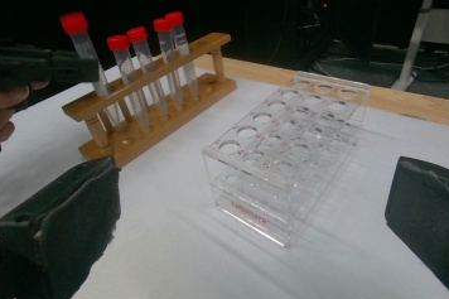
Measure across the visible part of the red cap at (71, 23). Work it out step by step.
True size ≈ 2.1 cm
Edges: (63, 26), (85, 19)
Size in the image = √((85 - 63)² + (26 - 19)²) = 23 px
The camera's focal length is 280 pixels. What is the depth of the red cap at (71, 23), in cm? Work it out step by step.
Depth = focal length × true size / size in the image = 280 × 2.1 / 23 = 25.6 cm
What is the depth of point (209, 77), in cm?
45.5
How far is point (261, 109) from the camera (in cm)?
25.9
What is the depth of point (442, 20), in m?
1.27
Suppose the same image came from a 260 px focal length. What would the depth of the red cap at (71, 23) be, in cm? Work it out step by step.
Depth = focal length × true size / size in the image = 260 × 2.1 / 23 = 23.7 cm
